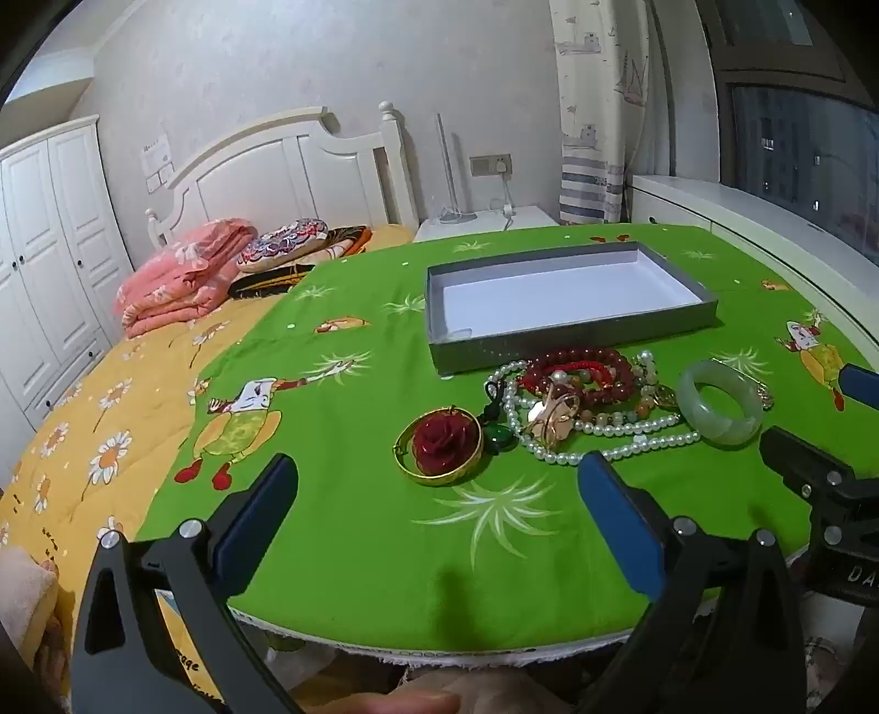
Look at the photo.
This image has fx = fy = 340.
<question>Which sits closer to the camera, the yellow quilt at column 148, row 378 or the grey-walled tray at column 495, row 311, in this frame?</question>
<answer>That would be the grey-walled tray.</answer>
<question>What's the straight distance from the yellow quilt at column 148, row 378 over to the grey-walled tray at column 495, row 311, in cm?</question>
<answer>roughly 108.2 cm</answer>
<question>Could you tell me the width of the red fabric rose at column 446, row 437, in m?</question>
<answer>Approximately 0.044 m.</answer>
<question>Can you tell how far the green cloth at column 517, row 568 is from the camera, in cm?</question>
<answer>Around 15.1 cm.</answer>
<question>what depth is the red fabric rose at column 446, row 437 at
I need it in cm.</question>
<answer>20.8 cm from the camera.</answer>
